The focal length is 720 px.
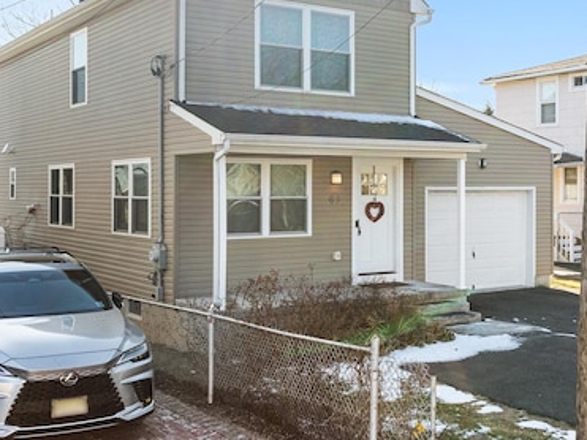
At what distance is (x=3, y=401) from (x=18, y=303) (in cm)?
172

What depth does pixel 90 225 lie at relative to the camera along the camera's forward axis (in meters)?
15.2

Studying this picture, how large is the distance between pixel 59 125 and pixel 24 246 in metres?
3.79

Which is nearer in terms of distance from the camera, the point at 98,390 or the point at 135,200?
the point at 98,390

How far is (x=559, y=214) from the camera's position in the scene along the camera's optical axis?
2377cm

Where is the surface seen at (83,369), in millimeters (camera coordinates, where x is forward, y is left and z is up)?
(6306, 1757, -1253)

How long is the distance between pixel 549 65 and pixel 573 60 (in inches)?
31.0

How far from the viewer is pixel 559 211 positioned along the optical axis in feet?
78.9

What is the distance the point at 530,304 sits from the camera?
14.0 meters

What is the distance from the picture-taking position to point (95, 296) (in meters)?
8.09

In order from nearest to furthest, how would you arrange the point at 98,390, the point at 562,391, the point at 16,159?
the point at 98,390
the point at 562,391
the point at 16,159

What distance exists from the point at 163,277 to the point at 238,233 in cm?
143

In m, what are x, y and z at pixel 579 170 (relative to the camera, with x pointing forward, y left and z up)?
(23.43, -9.59, 1.66)

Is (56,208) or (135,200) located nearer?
(135,200)

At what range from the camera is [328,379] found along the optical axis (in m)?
6.38

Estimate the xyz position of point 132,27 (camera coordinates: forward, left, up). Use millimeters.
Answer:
(13239, 2897, 3478)

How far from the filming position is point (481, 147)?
12888 millimetres

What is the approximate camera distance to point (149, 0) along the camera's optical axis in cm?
1264

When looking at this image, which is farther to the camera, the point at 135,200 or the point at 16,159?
the point at 16,159

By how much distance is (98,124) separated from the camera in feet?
48.5

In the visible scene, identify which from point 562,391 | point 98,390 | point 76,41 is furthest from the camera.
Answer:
point 76,41

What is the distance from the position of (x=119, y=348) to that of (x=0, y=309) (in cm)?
158

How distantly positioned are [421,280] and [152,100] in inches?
244
